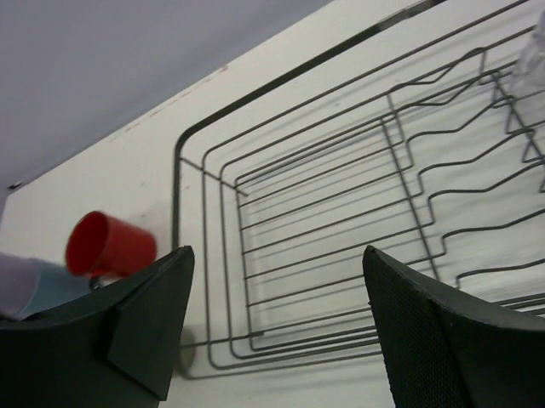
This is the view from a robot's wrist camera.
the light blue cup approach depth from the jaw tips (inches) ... 4.4
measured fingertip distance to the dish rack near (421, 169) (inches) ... 9.7
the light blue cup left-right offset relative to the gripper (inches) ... left by 12.2
